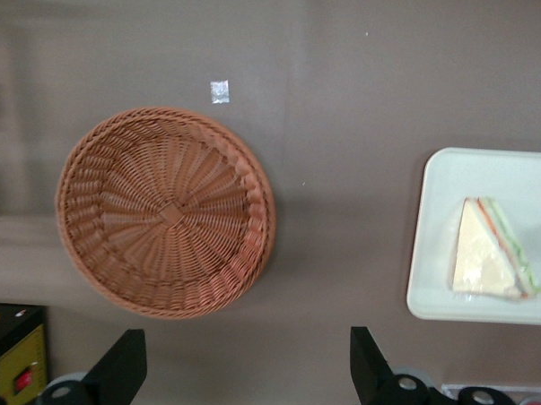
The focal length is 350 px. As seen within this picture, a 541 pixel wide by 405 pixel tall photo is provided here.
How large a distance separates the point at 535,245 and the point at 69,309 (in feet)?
2.408

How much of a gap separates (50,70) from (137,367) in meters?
0.496

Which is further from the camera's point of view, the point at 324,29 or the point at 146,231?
the point at 146,231

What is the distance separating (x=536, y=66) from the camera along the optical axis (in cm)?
48.0

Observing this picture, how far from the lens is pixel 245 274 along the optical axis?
48.3 centimetres

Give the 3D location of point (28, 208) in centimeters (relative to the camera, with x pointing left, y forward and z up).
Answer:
(36.4, 52.0, -0.9)

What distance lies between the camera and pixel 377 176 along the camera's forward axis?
1.670 feet

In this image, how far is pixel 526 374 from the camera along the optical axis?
57.1 cm

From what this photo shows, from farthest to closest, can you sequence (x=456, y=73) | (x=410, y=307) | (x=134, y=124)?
(x=410, y=307) → (x=456, y=73) → (x=134, y=124)

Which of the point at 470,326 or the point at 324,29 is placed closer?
the point at 324,29

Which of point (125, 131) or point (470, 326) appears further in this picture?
point (470, 326)

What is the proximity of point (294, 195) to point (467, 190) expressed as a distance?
256 mm

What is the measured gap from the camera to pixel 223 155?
489 millimetres

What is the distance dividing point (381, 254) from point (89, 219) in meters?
0.435

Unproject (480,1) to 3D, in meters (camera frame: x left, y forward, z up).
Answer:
(-0.281, 0.465, 0.270)

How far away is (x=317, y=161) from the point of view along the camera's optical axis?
505mm

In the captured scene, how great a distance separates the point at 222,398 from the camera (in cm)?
58.1

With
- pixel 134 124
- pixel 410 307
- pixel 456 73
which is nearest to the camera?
pixel 134 124

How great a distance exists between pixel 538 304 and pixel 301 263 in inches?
15.09

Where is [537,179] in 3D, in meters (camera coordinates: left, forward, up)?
(-0.394, 0.507, 0.034)

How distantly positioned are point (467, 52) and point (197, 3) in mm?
374

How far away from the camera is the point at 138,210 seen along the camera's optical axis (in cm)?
50.4

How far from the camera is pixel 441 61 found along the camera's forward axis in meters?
0.479
